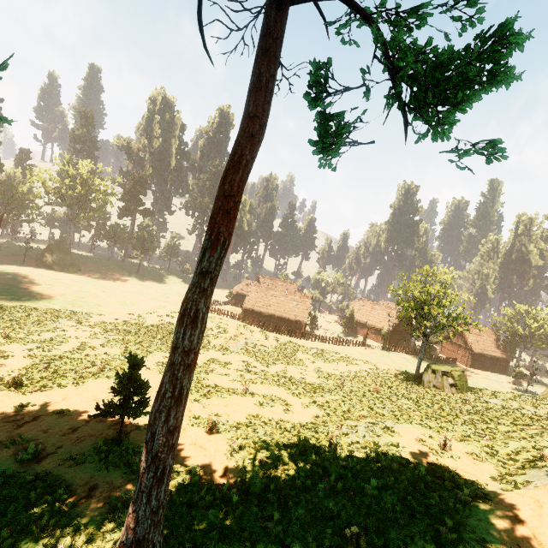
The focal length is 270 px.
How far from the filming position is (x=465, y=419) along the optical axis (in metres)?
16.9

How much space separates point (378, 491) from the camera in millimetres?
9180

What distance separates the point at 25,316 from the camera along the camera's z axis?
26.7 meters

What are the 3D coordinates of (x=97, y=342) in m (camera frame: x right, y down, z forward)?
(-14.98, 5.84, 23.22)

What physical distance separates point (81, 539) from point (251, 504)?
4509 millimetres

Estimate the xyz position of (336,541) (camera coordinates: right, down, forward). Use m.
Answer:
(1.70, 7.23, 7.40)

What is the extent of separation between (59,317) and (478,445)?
36130 millimetres

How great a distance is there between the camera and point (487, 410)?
63.6 ft

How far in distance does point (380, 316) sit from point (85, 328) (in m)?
52.8

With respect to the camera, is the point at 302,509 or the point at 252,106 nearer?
the point at 252,106

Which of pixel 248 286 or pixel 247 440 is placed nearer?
pixel 247 440

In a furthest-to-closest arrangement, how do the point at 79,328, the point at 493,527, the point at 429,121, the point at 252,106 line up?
the point at 79,328
the point at 493,527
the point at 252,106
the point at 429,121

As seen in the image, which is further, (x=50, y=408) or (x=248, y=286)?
(x=248, y=286)

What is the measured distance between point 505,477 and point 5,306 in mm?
40461

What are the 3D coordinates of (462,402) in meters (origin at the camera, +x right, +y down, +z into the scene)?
(14.84, 10.06, 21.53)

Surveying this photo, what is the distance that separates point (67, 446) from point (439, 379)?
2714cm

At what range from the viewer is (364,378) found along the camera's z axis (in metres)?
27.7

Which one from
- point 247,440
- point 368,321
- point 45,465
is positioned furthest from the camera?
point 368,321

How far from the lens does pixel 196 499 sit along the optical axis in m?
8.40

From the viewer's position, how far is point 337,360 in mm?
34031

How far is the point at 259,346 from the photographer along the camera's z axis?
33156 mm

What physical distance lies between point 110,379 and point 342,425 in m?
14.7

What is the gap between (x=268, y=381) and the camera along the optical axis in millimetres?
21984
